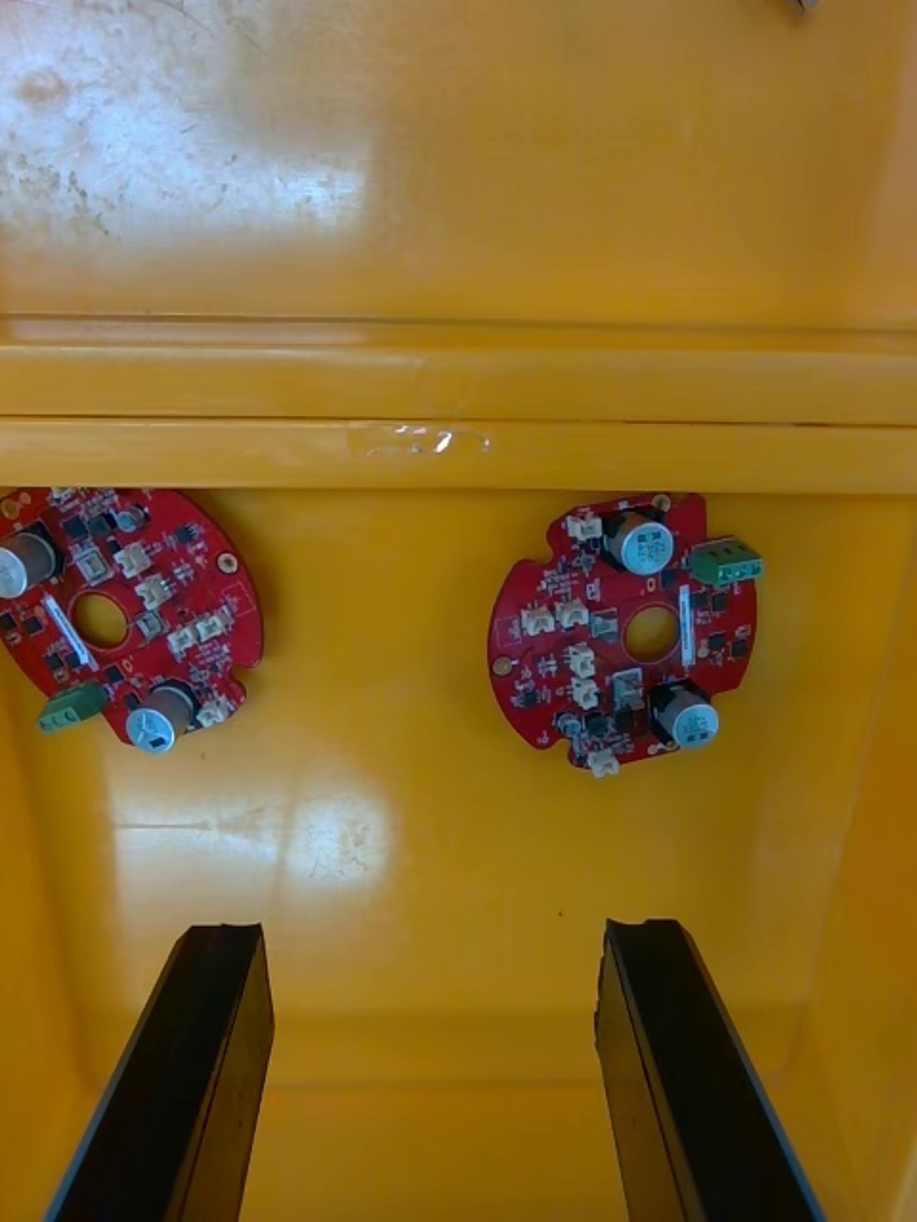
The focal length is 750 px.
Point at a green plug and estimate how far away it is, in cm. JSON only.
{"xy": [726, 562], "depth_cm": 22.4}
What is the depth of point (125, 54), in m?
0.191
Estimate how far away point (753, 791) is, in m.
0.272
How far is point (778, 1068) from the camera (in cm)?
31.5
